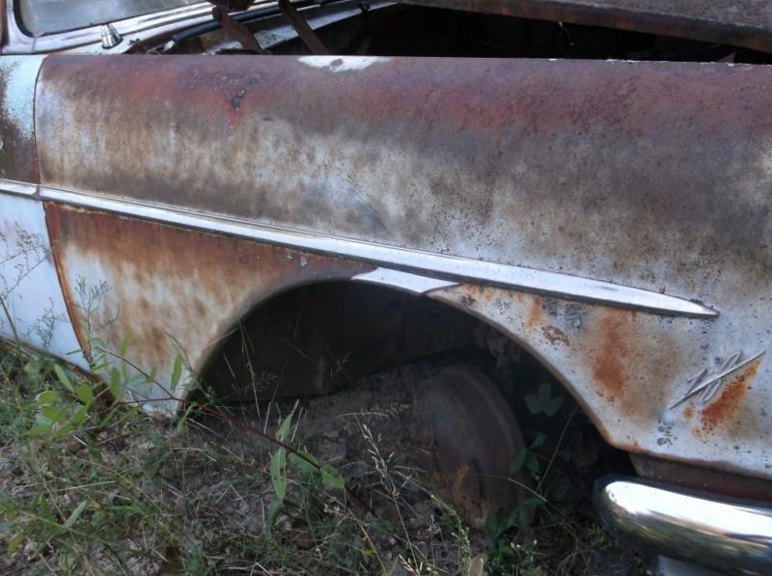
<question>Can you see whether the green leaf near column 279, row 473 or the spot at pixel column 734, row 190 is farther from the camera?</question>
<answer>That's the green leaf near column 279, row 473.</answer>
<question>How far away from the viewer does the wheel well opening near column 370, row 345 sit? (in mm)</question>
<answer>It's roughly 2410 mm from the lens.</answer>
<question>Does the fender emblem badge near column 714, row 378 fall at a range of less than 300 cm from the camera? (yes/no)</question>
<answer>yes</answer>
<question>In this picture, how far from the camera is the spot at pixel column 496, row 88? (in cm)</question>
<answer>The camera is 185.9 cm from the spot at pixel column 496, row 88.</answer>
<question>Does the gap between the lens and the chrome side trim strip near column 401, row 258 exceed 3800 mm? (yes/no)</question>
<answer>no</answer>
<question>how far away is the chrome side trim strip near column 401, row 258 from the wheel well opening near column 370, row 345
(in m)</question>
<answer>It's about 0.539 m.</answer>
